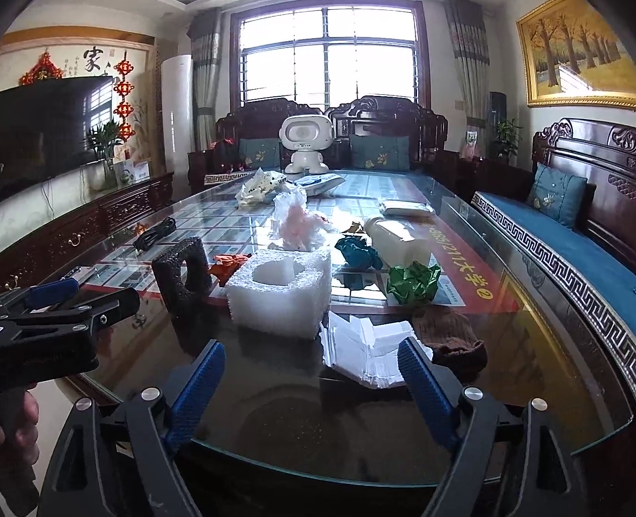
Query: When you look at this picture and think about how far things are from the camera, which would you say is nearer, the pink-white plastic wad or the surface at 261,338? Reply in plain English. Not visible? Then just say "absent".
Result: The surface at 261,338, by the look of it.
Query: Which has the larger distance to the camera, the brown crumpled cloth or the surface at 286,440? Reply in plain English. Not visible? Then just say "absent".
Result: That's the brown crumpled cloth.
